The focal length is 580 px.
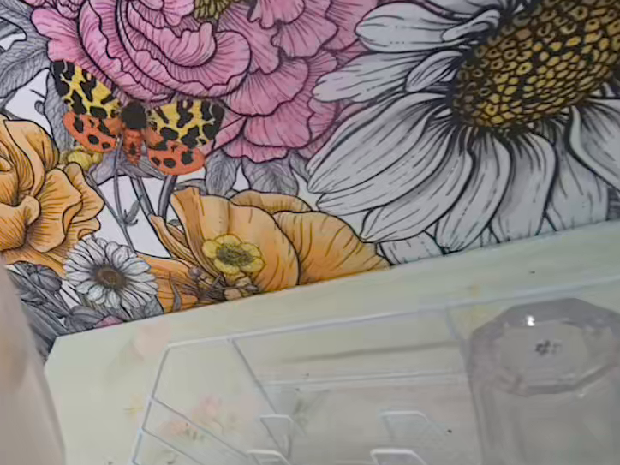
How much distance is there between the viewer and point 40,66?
489 millimetres

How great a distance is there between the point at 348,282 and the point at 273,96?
0.601 ft

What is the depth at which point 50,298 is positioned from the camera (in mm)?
731

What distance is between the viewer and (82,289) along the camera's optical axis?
2.306ft

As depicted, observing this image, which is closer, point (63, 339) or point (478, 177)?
point (478, 177)

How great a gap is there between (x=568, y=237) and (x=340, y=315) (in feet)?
0.55

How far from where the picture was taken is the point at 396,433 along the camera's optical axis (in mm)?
458

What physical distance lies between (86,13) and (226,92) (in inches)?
4.95

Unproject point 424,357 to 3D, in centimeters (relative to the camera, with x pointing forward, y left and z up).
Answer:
(49.6, -8.2, -9.3)

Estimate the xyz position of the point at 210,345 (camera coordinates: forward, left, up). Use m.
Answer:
(0.601, 0.101, -0.110)

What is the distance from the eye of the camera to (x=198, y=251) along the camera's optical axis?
0.62 meters

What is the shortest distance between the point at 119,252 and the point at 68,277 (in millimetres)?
106

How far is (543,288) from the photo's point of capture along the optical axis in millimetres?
488

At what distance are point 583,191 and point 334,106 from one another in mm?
187

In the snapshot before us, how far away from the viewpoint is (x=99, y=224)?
615mm

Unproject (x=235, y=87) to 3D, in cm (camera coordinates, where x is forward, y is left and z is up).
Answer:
(49.0, 6.2, 10.6)

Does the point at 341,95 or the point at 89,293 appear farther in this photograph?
the point at 89,293

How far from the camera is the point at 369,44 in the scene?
1.508ft

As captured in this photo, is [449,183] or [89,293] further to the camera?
[89,293]

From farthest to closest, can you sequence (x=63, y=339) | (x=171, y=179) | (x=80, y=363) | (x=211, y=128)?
1. (x=63, y=339)
2. (x=80, y=363)
3. (x=171, y=179)
4. (x=211, y=128)

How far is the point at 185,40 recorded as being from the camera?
0.47 m

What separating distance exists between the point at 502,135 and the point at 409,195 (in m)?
0.08

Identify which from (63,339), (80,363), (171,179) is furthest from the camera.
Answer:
(63,339)
